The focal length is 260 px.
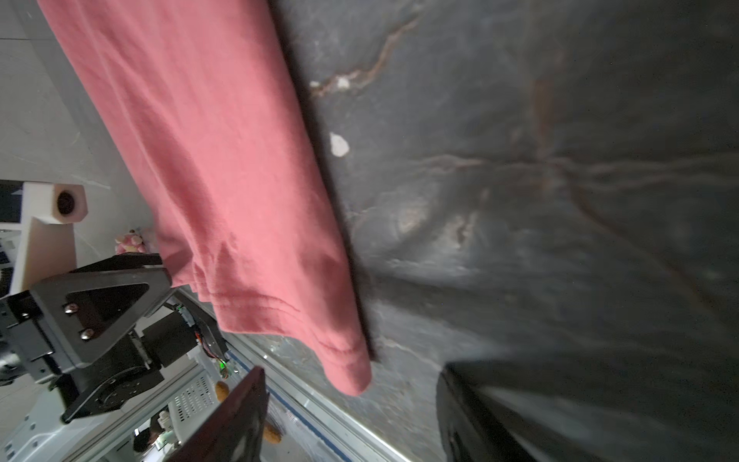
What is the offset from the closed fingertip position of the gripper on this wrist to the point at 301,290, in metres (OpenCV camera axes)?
(-0.021, -0.027, 0.014)

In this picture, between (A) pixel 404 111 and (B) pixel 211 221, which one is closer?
(A) pixel 404 111

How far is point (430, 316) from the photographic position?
0.287 ft

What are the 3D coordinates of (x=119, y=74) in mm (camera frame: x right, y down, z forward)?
(-120, -76, 133)

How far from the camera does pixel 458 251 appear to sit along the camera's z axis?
71 mm

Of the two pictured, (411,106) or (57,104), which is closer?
(411,106)

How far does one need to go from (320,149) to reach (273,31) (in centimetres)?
3.4

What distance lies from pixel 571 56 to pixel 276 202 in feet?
0.293

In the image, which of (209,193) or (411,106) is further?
(209,193)

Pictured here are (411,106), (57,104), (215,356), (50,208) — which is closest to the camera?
(411,106)

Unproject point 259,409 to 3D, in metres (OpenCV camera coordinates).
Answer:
(-0.031, 0.055, 0.086)

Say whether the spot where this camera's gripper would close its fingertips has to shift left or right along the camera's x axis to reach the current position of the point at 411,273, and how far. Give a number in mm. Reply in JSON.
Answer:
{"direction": "right", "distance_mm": 20}

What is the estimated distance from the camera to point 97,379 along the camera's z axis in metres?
0.308

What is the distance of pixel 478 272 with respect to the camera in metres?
0.069

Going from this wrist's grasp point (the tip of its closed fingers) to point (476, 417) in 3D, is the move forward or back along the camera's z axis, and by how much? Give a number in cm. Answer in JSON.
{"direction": "back", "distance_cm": 2.7}

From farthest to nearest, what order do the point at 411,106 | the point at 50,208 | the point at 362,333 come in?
1. the point at 50,208
2. the point at 362,333
3. the point at 411,106

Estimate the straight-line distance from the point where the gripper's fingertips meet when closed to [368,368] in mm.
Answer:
22

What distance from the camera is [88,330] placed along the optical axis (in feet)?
0.645

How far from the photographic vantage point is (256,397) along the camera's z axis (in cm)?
8.3

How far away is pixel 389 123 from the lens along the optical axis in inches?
2.69

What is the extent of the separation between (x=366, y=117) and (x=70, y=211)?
293mm

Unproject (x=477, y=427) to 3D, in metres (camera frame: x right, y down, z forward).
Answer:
(0.031, 0.046, 0.065)

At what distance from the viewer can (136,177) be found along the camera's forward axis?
22.4 cm

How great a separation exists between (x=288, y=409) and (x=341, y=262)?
25.2 centimetres

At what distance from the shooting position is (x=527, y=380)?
73 mm

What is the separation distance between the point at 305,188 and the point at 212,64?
5.0 centimetres

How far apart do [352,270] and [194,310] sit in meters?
0.372
